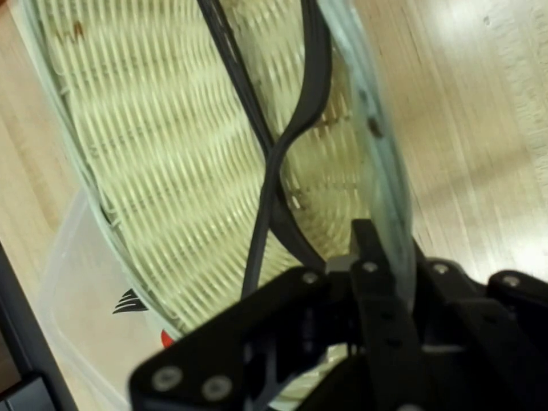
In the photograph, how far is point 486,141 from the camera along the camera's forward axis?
0.822 ft

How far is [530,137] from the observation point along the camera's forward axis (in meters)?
0.239

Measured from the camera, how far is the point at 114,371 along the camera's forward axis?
485 mm

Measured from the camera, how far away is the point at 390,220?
127mm

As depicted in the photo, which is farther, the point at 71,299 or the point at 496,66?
the point at 71,299

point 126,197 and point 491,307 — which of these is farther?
point 126,197

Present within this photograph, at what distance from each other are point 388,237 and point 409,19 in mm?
178

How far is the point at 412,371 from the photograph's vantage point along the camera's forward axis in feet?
0.246

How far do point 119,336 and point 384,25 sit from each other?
15.74 inches

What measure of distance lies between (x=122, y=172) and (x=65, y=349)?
1.257 ft

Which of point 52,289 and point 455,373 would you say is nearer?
point 455,373

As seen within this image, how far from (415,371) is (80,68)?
0.207 m

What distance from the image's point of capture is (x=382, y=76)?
26.8 centimetres

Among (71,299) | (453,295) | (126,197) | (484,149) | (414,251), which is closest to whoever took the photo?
(453,295)

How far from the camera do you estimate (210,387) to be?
0.084 meters

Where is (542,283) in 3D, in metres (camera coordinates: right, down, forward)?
(0.077, 0.022, 0.114)

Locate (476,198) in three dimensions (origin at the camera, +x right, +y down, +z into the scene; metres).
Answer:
(0.132, -0.004, 0.263)

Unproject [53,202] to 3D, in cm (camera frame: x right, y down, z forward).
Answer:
(-22.6, -0.3, 45.2)

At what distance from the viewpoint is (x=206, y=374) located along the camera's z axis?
8.5 centimetres

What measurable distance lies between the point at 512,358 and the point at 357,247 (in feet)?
0.233

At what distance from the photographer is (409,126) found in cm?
26.9

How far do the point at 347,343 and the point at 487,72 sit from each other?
0.646ft

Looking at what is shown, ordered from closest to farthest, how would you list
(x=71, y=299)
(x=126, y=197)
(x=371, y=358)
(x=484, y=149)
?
(x=371, y=358) → (x=126, y=197) → (x=484, y=149) → (x=71, y=299)
